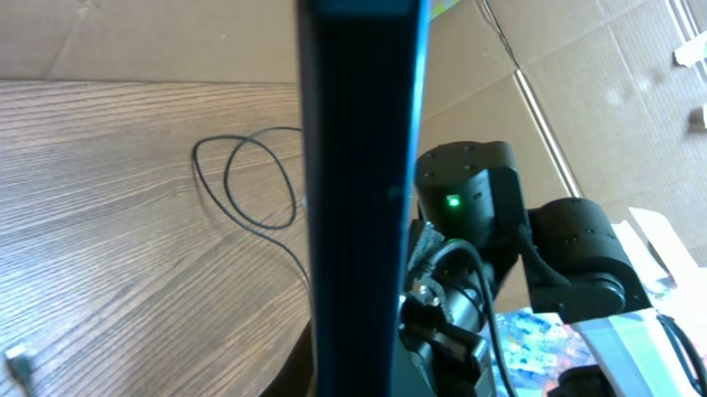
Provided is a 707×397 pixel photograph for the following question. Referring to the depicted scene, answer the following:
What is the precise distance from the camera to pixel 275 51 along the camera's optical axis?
2.119 feet

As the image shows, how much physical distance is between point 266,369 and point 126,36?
457 mm

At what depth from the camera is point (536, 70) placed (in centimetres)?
85.7

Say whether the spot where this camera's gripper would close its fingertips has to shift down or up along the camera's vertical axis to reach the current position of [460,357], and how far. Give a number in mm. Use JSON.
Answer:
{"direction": "down", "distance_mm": 56}

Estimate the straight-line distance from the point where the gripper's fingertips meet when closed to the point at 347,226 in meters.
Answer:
0.055

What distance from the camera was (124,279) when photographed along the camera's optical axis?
396mm

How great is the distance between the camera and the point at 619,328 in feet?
0.873

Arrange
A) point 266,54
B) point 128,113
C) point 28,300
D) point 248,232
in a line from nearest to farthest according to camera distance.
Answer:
1. point 28,300
2. point 128,113
3. point 248,232
4. point 266,54

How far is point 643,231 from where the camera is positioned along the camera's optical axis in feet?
2.786

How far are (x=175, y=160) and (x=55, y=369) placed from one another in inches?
11.10

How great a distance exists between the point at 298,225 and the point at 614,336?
19.85 inches

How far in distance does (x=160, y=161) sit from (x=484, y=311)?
44.8 cm

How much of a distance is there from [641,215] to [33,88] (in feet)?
3.742

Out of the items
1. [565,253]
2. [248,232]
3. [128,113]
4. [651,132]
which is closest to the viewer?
[565,253]

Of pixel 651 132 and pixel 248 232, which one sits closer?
pixel 248 232

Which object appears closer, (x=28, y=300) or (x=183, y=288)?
(x=28, y=300)

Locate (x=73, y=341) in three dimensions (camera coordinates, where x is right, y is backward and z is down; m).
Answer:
(-0.269, -0.340, 0.136)

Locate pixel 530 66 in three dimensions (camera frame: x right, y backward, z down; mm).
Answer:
(424, -859, -320)

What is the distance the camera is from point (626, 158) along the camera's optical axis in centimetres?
82.6

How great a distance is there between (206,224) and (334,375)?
0.495 m

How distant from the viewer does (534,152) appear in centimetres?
90.3

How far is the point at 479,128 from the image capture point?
940 millimetres

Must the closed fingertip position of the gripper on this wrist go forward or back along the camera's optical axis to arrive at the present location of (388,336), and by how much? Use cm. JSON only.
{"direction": "back", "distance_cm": 3.8}

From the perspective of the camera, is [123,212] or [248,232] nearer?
[123,212]

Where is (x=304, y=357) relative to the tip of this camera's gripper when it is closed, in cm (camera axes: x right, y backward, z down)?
(-0.9, 2.5, -0.3)

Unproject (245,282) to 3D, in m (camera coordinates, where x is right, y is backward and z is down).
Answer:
(-0.159, -0.525, 0.123)

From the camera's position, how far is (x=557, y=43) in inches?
32.51
